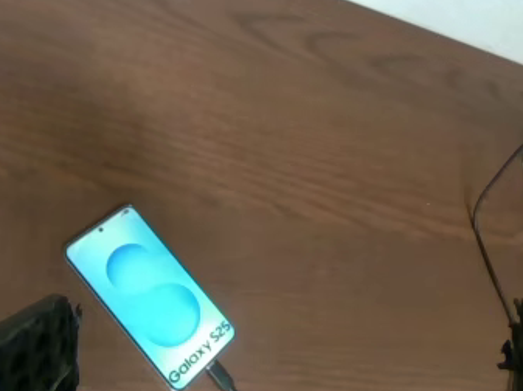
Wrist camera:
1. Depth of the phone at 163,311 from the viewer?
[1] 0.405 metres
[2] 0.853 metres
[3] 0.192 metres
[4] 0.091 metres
[1] 0.405 metres
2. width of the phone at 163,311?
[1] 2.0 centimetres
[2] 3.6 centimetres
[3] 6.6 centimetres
[3] 6.6 centimetres
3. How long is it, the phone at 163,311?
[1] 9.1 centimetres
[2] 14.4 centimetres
[2] 14.4 centimetres
